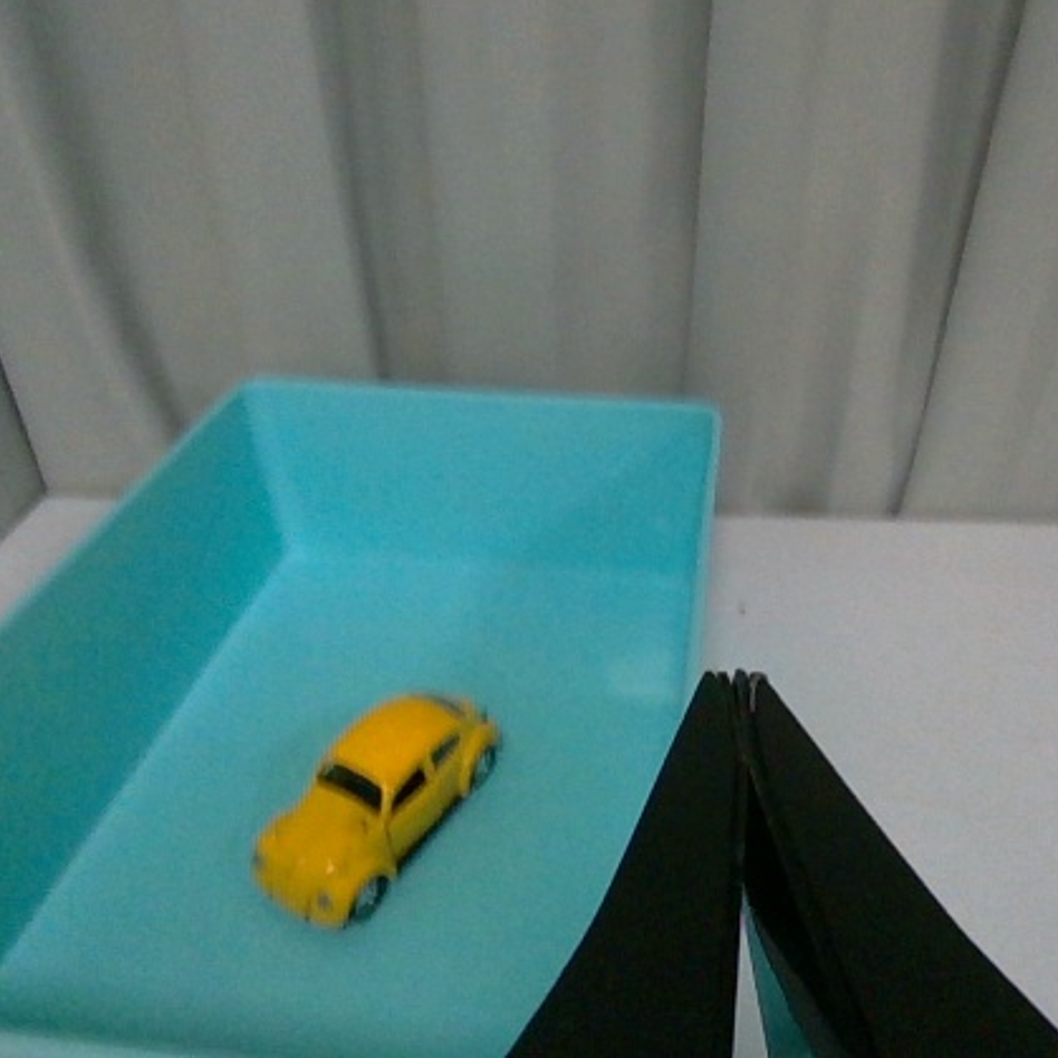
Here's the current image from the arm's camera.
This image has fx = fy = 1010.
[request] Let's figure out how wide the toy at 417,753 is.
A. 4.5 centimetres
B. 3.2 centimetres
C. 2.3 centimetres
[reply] A.
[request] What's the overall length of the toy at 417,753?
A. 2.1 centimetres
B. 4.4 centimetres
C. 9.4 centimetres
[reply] C.
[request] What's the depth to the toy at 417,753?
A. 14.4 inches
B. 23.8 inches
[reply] A.
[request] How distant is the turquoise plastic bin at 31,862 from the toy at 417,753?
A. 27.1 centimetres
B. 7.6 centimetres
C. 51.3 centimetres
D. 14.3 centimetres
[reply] D.
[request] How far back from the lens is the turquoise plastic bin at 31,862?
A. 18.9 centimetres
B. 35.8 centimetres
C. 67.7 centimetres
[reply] B.
